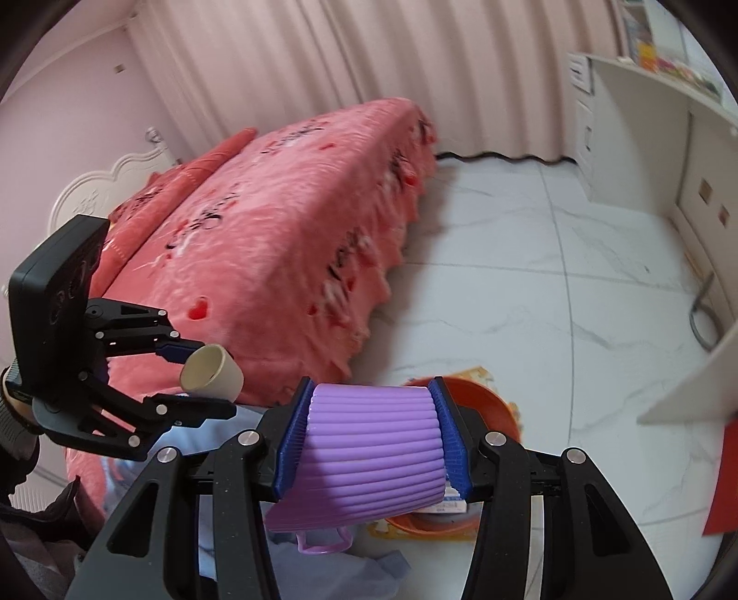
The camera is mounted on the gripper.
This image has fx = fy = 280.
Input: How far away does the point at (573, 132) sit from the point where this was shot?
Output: Approximately 100.5 centimetres.
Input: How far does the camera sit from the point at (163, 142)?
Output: Approximately 170.6 centimetres.
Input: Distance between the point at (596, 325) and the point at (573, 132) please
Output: Approximately 115.3 centimetres.
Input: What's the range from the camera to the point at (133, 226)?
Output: Approximately 90.3 centimetres.
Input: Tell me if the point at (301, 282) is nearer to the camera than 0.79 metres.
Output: Yes.
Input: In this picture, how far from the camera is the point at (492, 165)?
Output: Approximately 135.9 centimetres.
